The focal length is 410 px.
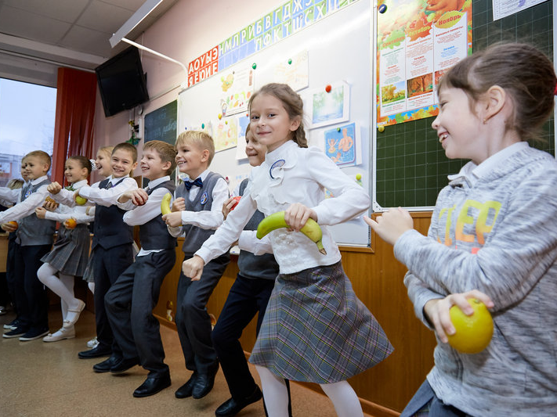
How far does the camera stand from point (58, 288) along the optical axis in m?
3.30

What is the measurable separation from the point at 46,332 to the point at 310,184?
3126 mm

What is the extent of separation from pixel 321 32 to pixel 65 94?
4.59 metres

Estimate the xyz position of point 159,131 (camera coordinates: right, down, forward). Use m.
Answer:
(-1.23, -0.79, 4.19)

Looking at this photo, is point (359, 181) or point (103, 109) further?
point (103, 109)

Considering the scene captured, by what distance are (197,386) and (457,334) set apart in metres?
1.83

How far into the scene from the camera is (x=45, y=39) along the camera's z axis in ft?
17.0

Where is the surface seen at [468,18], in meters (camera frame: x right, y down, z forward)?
(0.79, -0.79, 1.71)

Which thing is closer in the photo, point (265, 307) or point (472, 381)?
point (472, 381)

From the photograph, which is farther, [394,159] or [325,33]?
[325,33]

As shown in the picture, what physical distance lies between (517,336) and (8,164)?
252 inches

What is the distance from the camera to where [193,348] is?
2148 millimetres

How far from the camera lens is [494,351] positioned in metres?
0.69

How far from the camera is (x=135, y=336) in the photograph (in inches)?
87.1

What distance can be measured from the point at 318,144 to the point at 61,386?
199 cm

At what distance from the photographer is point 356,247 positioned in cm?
209

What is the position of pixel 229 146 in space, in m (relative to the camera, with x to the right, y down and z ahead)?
(-0.37, -0.47, 3.08)

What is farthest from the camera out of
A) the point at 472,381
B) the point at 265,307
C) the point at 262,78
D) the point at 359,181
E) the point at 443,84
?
the point at 262,78

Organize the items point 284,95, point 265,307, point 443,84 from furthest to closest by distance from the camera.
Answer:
point 265,307
point 284,95
point 443,84

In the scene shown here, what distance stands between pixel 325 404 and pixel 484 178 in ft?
5.62

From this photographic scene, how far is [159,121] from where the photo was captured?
4213 mm

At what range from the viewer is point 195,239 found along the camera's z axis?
223 centimetres

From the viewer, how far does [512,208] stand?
675 mm
